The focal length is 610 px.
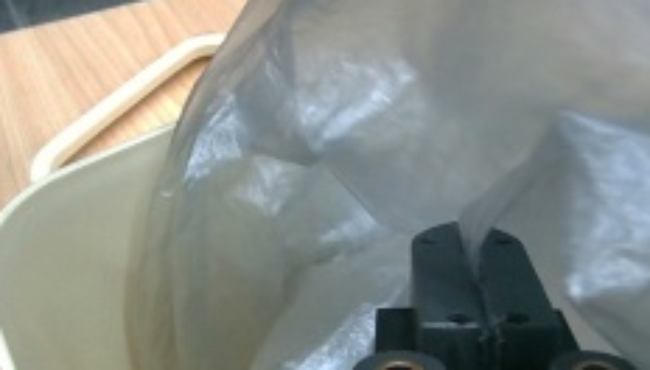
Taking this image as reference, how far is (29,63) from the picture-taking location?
0.410 meters

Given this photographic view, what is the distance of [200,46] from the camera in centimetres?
40.8

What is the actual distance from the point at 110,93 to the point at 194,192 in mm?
251

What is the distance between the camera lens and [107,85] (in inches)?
15.59

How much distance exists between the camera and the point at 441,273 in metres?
0.090

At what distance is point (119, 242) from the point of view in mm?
166

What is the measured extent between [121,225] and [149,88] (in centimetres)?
23.8

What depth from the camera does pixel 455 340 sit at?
0.077m

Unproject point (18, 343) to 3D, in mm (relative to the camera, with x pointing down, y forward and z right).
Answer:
(32, 128, -60)

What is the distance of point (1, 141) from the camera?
0.363 m

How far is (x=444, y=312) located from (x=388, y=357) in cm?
1.2

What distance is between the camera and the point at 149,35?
43.3cm

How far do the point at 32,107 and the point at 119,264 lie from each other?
24.8 centimetres

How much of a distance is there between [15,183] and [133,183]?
21.4 cm

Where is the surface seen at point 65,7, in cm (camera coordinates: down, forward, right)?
(-38.2, 144.0, -55.3)

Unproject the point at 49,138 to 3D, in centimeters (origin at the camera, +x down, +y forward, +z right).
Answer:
(-2.5, 36.4, -15.1)

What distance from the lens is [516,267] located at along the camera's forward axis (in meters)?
0.089
